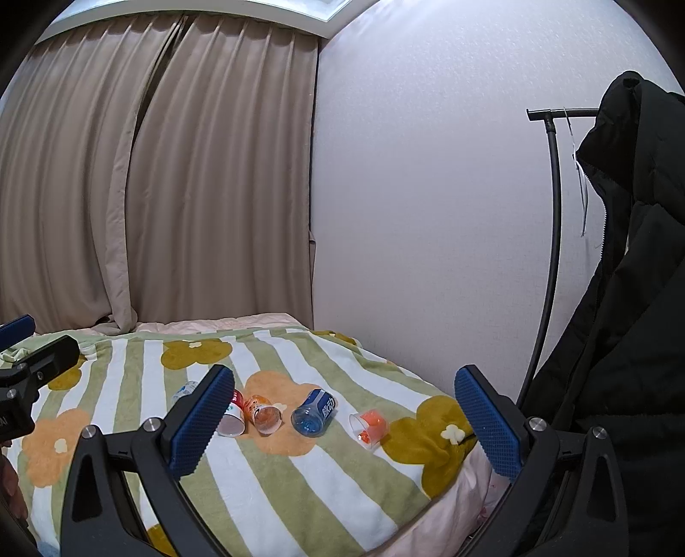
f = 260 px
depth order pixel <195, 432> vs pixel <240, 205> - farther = pixel <240, 205>
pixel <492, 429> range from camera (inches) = 3.1
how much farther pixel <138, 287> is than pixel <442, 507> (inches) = 24.4
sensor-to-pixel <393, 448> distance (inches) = 15.8
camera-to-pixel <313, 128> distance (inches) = 48.7
